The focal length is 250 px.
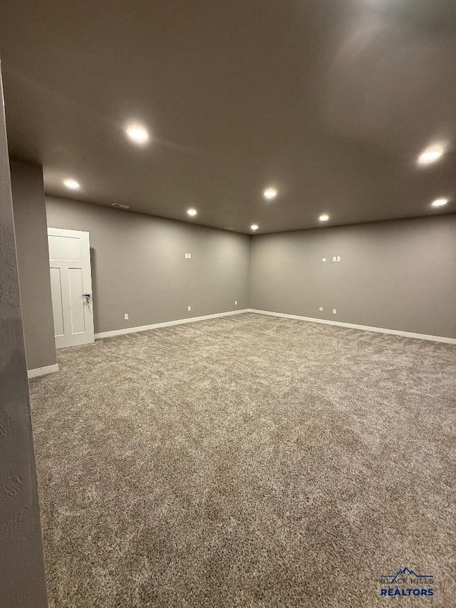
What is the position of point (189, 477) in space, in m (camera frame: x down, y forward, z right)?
(1.13, 1.65, -0.25)

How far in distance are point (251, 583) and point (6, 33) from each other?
9.45 ft

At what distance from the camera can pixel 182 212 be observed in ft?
17.1

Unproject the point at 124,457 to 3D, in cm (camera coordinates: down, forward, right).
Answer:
(111, 184, -75)

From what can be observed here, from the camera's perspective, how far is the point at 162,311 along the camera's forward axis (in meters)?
5.98

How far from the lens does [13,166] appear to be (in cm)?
287

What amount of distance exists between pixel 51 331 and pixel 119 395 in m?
1.43

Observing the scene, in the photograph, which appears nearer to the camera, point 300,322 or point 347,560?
point 347,560

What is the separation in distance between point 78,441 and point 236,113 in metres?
2.82

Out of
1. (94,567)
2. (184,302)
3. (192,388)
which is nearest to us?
(94,567)

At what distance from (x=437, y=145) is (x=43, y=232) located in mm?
4368

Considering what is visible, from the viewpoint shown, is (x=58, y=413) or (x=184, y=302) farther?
(x=184, y=302)

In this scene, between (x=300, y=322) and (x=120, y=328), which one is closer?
(x=120, y=328)

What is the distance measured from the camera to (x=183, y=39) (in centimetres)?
132

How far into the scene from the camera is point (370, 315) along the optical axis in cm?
597

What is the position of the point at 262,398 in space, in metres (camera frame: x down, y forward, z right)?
(1.00, 2.68, 0.37)

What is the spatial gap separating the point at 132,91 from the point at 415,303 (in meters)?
6.07

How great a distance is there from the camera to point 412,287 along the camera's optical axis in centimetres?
540

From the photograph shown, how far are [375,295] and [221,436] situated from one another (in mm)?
5309

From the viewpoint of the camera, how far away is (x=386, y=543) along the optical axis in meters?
1.27

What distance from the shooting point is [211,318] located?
7.00 m

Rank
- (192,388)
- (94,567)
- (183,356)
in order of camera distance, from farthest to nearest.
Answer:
(183,356), (192,388), (94,567)

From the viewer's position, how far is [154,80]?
1.60 m
